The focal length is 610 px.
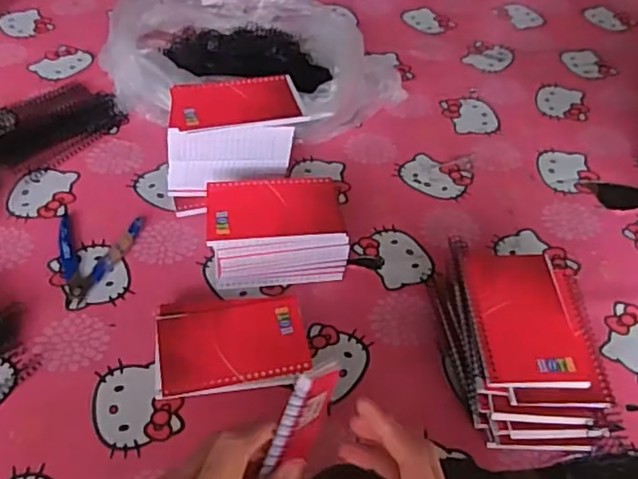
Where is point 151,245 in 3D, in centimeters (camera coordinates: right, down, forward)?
(-18.2, 0.6, 65.9)

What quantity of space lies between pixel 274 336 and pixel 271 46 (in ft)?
1.38

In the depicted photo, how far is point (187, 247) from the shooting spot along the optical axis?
0.66 m

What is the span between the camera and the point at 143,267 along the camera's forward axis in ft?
2.10

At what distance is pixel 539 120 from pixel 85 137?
2.017 feet

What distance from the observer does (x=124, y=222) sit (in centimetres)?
67.9

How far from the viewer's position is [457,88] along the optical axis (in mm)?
894

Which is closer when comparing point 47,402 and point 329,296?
point 47,402

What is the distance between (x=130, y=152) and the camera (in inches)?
29.87

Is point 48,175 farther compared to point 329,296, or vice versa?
point 48,175

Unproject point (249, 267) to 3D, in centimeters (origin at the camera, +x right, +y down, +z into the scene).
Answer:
(-6.9, 2.8, 60.7)

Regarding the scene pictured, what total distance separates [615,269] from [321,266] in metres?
0.33

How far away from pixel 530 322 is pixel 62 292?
44.7cm

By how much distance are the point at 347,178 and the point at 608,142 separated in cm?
37.5

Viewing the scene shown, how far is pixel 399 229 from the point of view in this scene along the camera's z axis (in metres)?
0.70

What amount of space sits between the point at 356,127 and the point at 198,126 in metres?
0.25

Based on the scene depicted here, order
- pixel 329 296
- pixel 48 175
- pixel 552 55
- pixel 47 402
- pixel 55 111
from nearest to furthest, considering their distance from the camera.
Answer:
pixel 47 402
pixel 329 296
pixel 48 175
pixel 55 111
pixel 552 55

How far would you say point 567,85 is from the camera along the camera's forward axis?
93.2 centimetres

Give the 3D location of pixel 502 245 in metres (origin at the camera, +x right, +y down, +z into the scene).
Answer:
(0.209, 0.006, 0.693)

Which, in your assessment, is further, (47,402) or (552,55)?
(552,55)

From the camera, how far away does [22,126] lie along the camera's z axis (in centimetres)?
78.0

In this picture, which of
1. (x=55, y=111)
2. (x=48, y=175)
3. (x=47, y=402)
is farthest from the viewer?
(x=55, y=111)

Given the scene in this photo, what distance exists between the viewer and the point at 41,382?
547 mm
